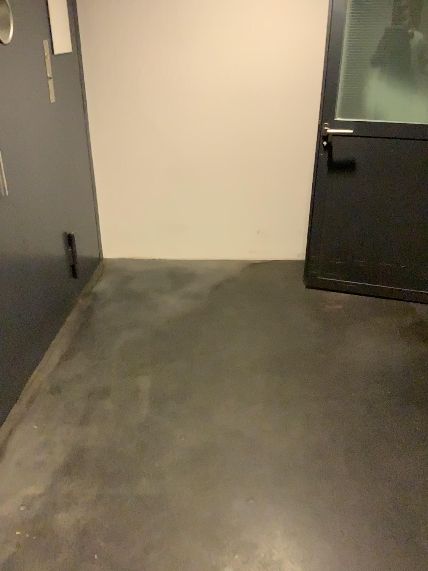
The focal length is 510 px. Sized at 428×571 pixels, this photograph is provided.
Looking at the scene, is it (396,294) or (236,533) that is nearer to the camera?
(236,533)

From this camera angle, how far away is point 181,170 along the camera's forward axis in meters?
3.43

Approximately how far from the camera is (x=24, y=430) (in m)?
2.13

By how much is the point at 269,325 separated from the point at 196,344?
0.45 m

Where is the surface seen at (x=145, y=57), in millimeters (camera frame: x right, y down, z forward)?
(-420, -1403, 3112)

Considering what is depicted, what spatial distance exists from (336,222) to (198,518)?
191cm

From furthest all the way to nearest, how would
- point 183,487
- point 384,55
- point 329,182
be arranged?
point 329,182
point 384,55
point 183,487

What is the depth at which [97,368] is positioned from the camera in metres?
2.53

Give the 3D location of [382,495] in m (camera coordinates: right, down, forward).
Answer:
(0.60, 0.74, 1.83)

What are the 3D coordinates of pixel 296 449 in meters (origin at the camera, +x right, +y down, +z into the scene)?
(0.33, 0.65, 2.03)

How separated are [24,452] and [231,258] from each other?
2072 millimetres

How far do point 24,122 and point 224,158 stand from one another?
1.46m

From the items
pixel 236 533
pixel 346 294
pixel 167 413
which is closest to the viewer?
pixel 236 533

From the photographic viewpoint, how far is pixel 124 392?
236 centimetres

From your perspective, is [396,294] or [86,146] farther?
[86,146]

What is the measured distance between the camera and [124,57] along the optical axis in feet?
10.2

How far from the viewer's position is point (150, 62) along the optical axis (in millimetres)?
3124

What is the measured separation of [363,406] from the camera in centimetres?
225

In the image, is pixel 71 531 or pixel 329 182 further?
pixel 329 182

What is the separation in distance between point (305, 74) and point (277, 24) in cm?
34

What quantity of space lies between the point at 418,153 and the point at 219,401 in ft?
5.54

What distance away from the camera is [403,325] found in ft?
9.34

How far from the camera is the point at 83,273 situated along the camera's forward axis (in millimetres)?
3284
